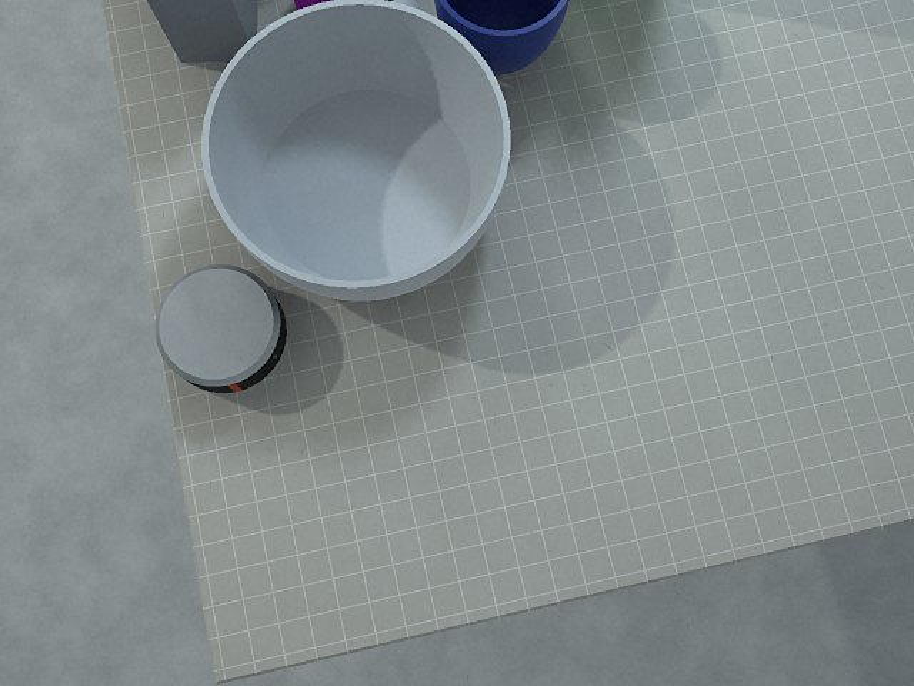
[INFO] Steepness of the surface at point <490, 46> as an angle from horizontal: 88°
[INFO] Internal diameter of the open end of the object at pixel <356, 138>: 19.1 cm
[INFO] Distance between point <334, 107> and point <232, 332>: 19.0 cm
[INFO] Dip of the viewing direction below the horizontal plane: 78°
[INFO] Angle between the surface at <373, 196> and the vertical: 90°
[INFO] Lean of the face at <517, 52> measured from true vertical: 4°
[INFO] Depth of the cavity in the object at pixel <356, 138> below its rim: 8.4 cm
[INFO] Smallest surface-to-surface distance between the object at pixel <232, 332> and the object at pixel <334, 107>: 1.0 cm
